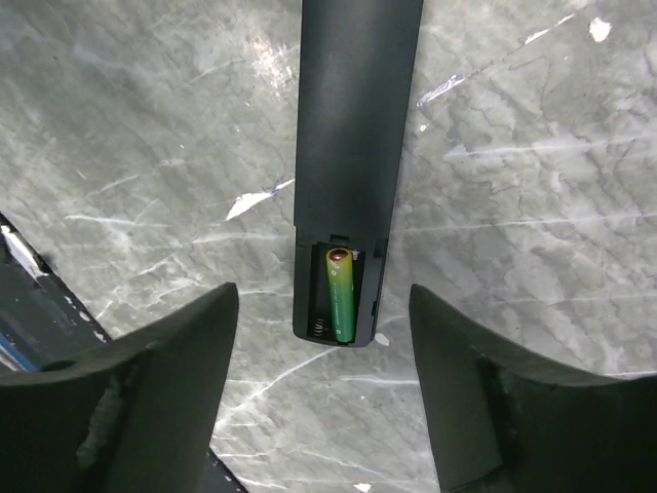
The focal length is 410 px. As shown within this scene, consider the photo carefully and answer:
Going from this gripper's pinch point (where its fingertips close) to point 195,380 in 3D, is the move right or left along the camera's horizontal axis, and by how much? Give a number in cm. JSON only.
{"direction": "left", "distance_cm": 3.2}

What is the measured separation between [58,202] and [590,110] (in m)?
0.226

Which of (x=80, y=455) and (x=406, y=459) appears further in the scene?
(x=406, y=459)

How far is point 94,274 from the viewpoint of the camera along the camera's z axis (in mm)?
203

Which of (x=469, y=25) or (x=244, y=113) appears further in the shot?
(x=244, y=113)

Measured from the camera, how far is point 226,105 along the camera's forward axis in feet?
0.513

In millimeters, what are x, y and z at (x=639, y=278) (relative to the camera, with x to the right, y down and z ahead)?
(119, 13, 157)

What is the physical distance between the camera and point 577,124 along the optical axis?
0.138m

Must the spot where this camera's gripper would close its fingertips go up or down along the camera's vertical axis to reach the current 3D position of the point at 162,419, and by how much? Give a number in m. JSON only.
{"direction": "down", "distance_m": 0.020}

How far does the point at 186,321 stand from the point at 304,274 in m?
0.070

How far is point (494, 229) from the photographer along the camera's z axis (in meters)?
0.158

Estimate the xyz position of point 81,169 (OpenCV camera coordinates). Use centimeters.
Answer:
(-11.4, -3.3, 17.9)

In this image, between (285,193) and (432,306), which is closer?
(432,306)

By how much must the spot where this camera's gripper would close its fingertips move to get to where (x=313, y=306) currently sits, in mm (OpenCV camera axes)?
(-4, 9, 27)

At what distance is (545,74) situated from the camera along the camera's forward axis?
0.134m

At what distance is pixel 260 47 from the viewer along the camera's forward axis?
146 mm

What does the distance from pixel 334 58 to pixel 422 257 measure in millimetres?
84

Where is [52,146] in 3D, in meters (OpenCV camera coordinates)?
(-0.125, -0.043, 0.177)

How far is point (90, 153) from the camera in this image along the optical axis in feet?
0.574

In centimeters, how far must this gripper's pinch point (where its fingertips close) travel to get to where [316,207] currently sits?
3.3

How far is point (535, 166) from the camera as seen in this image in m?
0.146

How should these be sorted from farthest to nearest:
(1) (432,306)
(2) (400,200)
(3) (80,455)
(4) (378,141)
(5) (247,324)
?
(5) (247,324), (2) (400,200), (4) (378,141), (1) (432,306), (3) (80,455)

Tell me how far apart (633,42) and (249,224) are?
0.495 ft

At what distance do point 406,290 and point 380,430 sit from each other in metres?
0.087

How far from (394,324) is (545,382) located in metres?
0.125

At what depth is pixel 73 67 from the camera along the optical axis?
0.527 feet

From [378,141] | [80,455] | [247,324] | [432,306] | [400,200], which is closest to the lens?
[80,455]
